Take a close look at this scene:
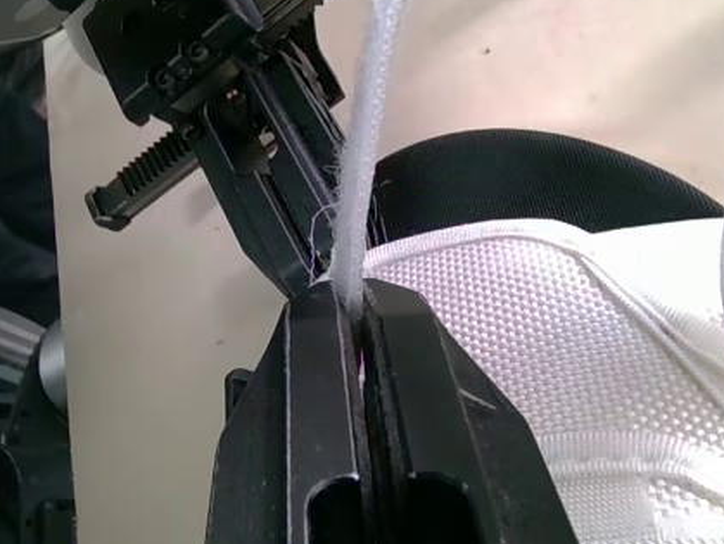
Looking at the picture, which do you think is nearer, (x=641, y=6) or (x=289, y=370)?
(x=289, y=370)

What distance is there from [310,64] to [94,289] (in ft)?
0.413

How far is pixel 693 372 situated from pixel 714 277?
0.052 ft

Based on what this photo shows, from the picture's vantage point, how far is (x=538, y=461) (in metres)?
0.068

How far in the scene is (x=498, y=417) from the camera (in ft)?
0.237

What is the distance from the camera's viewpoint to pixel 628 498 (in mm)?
100

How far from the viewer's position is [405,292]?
101 millimetres

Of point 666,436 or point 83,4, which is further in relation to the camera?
point 83,4

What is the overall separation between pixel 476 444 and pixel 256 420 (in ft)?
0.073

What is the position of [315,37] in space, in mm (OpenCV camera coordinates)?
(-12, -61, 173)

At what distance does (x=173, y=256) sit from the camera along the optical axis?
0.230 m

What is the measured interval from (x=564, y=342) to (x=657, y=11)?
0.117 metres

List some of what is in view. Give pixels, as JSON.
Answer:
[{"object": "white strap", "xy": [372, 52]}]

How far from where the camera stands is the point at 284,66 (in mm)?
157

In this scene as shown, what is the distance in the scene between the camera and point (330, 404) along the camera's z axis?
0.070 meters

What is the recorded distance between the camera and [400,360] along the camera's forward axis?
3.05 inches

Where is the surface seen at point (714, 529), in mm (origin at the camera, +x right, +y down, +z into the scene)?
(47, 35, 95)

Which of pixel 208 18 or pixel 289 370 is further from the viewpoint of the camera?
pixel 208 18
